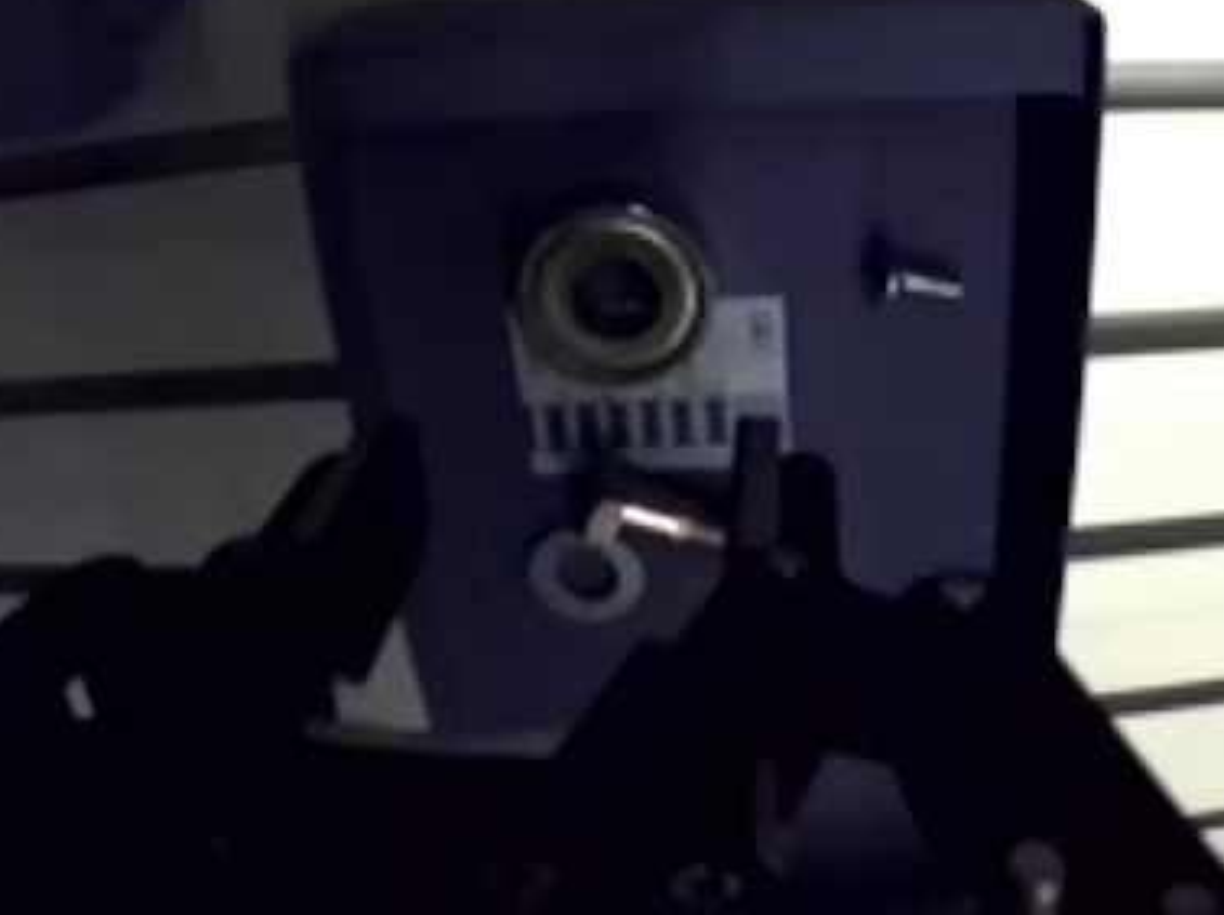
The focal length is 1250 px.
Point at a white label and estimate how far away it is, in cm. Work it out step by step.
Pixel: (660, 420)
Endpoints: (523, 406), (788, 376)
Span in the image = sqrt((788 - 523)^2 + (406 - 376)^2) = 267 px
True span ≈ 5.0 cm
Depth = focal length * true span / span in the image = 1250 * 5.0 / 267 = 23.4 cm
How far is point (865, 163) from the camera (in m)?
0.214
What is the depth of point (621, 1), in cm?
19.2
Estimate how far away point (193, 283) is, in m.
0.225
